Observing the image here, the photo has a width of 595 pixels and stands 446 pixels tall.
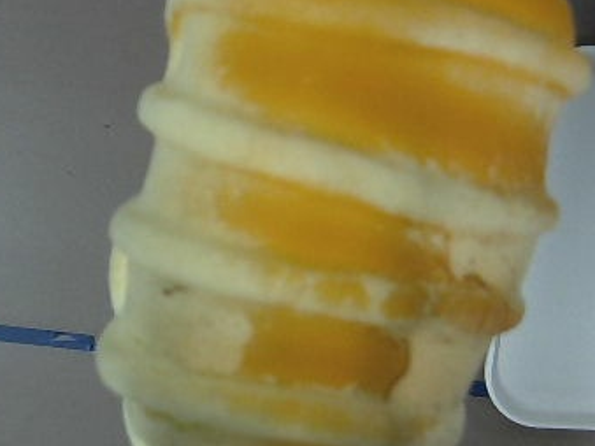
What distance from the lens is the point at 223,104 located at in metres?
0.109

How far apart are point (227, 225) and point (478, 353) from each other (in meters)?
0.042

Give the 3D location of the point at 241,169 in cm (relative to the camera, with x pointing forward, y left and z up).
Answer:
(10.8, 0.7, 0.7)

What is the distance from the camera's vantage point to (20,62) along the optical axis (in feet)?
1.432

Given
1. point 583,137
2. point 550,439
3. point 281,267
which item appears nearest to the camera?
point 281,267

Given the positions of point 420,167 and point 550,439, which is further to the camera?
point 550,439

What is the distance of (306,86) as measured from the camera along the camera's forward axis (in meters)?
0.107

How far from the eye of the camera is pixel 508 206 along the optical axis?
0.114 metres

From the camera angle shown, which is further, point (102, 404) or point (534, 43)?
point (102, 404)

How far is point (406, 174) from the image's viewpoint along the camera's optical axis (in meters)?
0.108

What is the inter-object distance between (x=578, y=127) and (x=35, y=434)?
1.195ft

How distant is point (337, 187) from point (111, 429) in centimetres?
41.9

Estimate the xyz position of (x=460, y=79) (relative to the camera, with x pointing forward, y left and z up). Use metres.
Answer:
(0.110, -0.021, 0.019)

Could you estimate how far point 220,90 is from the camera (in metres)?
0.109

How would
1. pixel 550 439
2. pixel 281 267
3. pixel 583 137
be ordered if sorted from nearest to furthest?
1. pixel 281 267
2. pixel 583 137
3. pixel 550 439

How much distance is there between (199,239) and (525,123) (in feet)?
0.153

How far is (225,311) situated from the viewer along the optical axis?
109 millimetres

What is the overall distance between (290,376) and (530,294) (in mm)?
411

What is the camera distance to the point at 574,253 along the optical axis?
19.46 inches

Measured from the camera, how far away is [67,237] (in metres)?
0.460

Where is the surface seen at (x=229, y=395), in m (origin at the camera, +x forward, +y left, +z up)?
(0.108, 0.009, -0.023)
